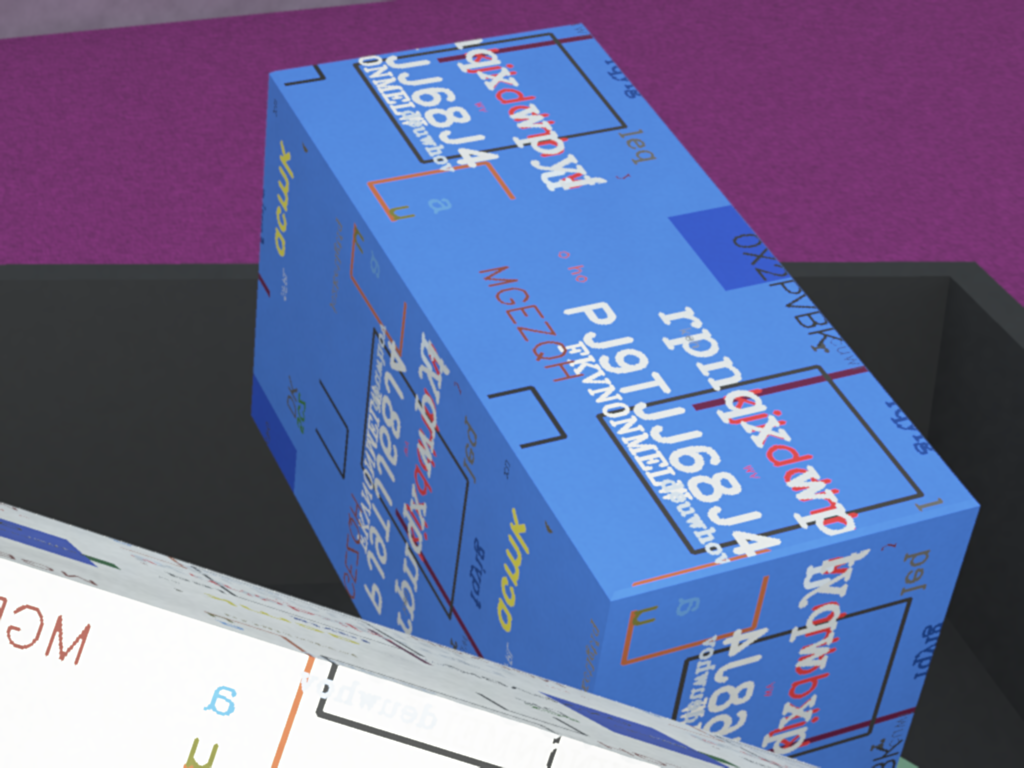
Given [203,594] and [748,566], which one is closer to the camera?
[203,594]

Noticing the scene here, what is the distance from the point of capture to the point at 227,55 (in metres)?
4.051

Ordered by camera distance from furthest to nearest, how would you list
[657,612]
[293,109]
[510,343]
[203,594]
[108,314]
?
[108,314] > [293,109] > [510,343] > [657,612] > [203,594]

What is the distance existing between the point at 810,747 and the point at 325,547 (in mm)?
102

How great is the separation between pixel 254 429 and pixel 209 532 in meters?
0.026

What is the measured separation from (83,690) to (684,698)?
144mm

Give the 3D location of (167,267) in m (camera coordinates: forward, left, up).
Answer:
(0.515, 0.073, 0.025)

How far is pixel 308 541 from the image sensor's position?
0.538m

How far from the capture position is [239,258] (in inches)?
123.52

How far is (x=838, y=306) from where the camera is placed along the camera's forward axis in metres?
0.540

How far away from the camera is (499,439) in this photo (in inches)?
13.35

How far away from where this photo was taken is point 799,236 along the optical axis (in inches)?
132.54

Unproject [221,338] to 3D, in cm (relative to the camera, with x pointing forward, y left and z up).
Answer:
(51.5, 6.1, 1.0)

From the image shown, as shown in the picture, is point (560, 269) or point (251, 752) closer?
point (251, 752)

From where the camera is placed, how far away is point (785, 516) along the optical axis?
0.330m

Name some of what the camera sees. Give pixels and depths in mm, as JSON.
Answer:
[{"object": "box", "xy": [586, 404], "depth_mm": 343}]

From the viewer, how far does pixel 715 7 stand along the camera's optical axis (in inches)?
180.82
